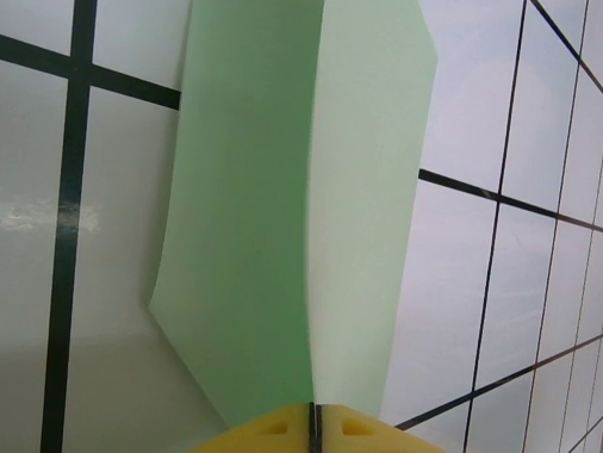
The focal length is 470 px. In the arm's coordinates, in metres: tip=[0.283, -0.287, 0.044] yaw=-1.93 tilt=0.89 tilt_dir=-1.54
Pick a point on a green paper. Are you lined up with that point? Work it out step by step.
Green paper: pixel (275, 212)
Spot straight below the gripper: (212, 381)
Offset right in the picture: about 0.021 m
Offset up in the picture: about 0.040 m
Picture right, in the arm's axes = (cos(yaw), sin(yaw)) = (cos(-1.93), sin(-1.93)) = (-0.352, -0.936)
Picture up, in the arm's axes = (-sin(yaw), cos(yaw)) = (0.936, -0.352)
Move = offset right * picture right + offset up * picture up = 0.021 * (-0.352, -0.936) + 0.040 * (0.936, -0.352) = (0.030, -0.034) m
Target = tip + move = (0.283, -0.287) + (0.030, -0.034) = (0.313, -0.321) m
Length of the move = sqrt(0.030^2 + (-0.034)^2) = 0.045 m
Lined up (within 0.02 m)? 0.045 >= 0.02, so no
